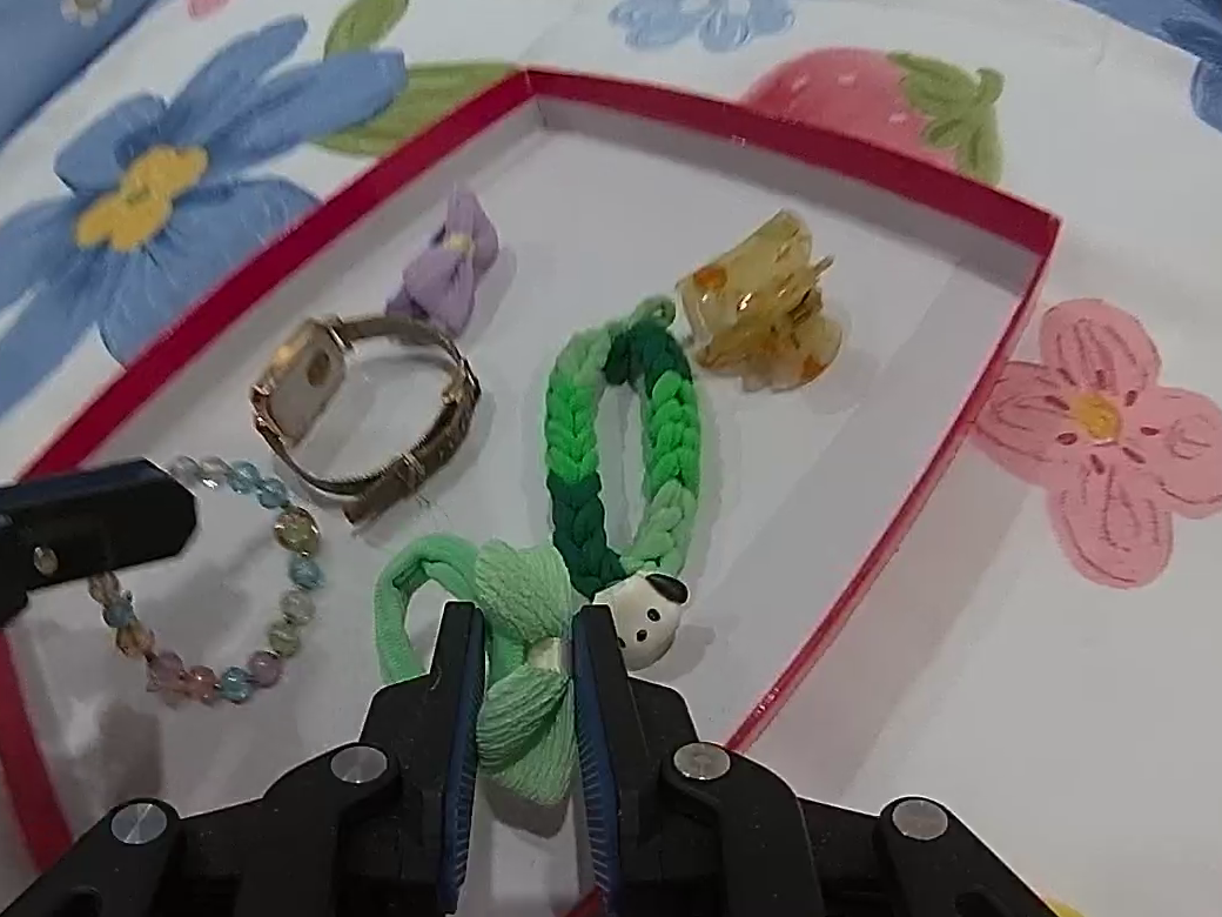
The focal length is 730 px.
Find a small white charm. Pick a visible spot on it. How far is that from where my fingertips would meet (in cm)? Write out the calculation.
Where the fingertips would meet: pixel (524, 638), depth ≈ 12.9 cm
Small white charm: pixel (644, 604), depth ≈ 13.6 cm
Forward = object depth - fingertip depth = 13.6 - 12.9 = 0.7 cm
Right of the fingertips ≈ 2.3 cm
Down from the fingertips ≈ -0.5 cm
Straight-line distance = √(forward² + right² + down²) = √(0.7² + 2.3² + (-0.5)²) = 2.5 cm
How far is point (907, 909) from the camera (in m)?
0.053
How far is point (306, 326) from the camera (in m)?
0.206
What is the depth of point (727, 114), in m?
0.215
